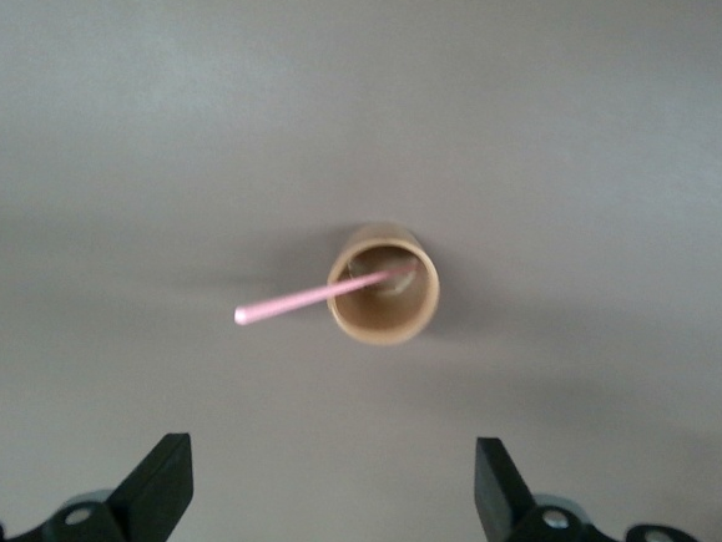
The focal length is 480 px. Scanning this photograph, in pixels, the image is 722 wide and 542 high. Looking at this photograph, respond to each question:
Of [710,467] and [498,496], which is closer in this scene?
[498,496]

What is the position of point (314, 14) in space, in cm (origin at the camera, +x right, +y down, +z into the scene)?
(-4.2, -23.2, 43.5)

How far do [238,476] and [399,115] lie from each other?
1.364ft

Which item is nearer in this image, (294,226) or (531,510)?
(531,510)

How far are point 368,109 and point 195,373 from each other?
0.320 metres

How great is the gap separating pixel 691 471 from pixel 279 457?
446mm

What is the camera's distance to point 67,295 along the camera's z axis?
0.495m

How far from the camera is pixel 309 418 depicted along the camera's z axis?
51.2 cm

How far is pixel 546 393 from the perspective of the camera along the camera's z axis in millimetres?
497

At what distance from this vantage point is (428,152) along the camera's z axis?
455 mm

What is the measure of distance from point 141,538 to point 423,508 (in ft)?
1.551

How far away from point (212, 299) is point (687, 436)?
519mm

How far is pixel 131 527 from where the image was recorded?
0.114 m

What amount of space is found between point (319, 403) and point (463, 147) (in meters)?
0.296

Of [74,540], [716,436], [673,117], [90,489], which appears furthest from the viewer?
[90,489]

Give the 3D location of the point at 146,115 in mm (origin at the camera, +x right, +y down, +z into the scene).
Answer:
(-203, -147, 458)

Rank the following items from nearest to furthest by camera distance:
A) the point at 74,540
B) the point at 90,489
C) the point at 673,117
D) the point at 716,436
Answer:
the point at 74,540
the point at 673,117
the point at 716,436
the point at 90,489

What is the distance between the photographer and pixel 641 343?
0.484 metres

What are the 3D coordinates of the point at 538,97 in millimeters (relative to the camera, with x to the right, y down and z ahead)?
(164, -160, 442)

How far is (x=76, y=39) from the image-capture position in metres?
0.447

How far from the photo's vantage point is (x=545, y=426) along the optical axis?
1.657 feet

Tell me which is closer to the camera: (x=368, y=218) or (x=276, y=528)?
(x=368, y=218)

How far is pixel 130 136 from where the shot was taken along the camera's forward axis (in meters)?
0.462
